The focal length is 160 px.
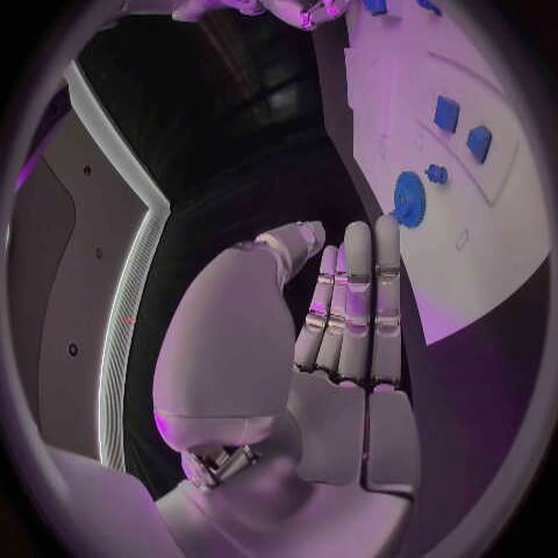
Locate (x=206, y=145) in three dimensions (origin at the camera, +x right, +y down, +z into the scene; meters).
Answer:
(-0.646, -0.938, 1.100)

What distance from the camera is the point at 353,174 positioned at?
1.278ft

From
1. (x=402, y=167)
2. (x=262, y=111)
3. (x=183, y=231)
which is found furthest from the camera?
(x=183, y=231)

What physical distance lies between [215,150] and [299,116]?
74.4 centimetres

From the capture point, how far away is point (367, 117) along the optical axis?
20.3 centimetres

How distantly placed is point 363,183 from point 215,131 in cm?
127.7

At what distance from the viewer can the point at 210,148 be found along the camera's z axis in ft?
3.681

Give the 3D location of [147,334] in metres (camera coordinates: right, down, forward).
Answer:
(-1.137, 0.375, 1.029)

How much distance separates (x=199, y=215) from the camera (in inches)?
47.35

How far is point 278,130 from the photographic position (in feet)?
3.381

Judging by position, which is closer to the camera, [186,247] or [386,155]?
[386,155]

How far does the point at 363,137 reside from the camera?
254mm

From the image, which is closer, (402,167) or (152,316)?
(402,167)

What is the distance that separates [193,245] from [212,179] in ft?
1.966

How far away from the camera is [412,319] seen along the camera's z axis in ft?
0.682

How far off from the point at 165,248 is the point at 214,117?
1030mm

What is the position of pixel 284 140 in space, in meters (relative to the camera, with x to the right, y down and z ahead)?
(0.033, -0.905, 1.084)

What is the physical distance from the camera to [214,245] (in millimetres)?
1015

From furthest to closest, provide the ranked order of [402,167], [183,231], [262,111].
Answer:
1. [183,231]
2. [262,111]
3. [402,167]

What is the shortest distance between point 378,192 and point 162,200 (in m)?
1.989

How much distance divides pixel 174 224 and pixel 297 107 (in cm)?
137.4

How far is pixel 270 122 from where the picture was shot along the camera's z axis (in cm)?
98.5
